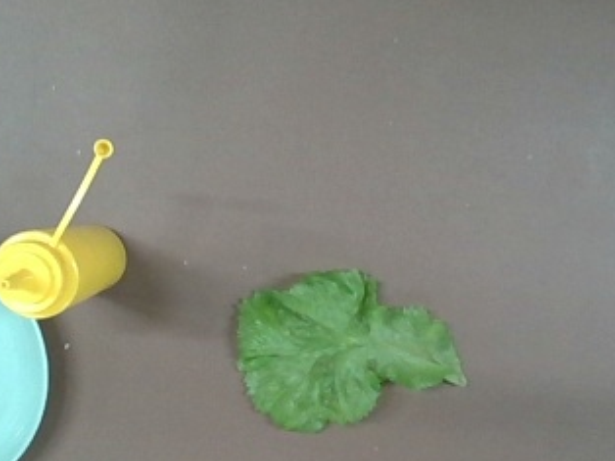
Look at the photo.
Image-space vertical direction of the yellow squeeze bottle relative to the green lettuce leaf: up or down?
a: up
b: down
a
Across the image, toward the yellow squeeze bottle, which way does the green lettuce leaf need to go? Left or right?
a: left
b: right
a
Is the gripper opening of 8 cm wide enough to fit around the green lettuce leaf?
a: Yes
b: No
b
